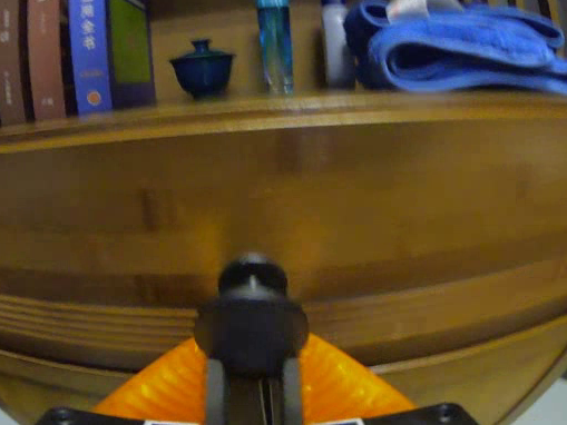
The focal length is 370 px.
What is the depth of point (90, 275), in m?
0.15
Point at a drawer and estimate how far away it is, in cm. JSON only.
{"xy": [427, 206], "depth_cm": 13.8}
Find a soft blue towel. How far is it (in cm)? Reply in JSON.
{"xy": [477, 53], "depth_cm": 17.6}
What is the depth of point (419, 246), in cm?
14.3
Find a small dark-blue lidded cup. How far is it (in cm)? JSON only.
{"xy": [201, 68], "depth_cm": 36.4}
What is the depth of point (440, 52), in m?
0.19
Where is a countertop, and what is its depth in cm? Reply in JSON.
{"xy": [250, 110], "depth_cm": 13.7}
